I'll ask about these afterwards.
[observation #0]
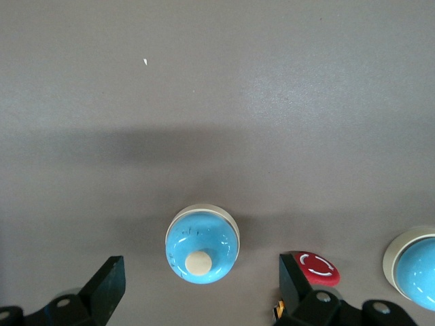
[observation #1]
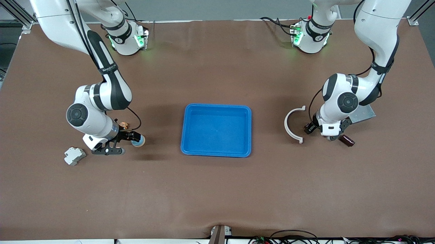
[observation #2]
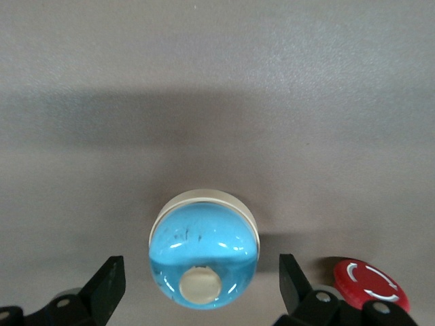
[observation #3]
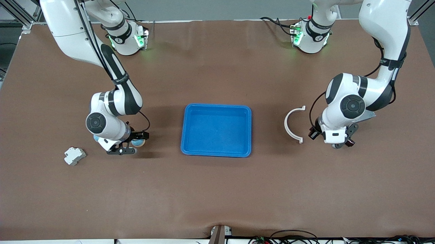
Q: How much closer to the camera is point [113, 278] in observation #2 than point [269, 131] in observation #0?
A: 8.3 cm
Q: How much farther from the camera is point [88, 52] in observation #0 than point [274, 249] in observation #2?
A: 5.1 cm
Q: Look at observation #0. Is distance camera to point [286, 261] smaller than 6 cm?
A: no
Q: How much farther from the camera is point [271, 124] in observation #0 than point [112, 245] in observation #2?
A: 5.3 cm
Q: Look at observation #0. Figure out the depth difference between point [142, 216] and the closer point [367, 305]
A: 13.7 cm
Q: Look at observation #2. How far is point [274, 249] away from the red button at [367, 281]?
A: 5.3 cm
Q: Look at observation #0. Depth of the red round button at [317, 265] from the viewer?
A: 21.4 cm
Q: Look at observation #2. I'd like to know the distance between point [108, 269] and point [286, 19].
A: 15.4 cm
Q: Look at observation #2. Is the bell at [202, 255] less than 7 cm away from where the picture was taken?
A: no
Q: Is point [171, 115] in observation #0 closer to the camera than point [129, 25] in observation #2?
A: no
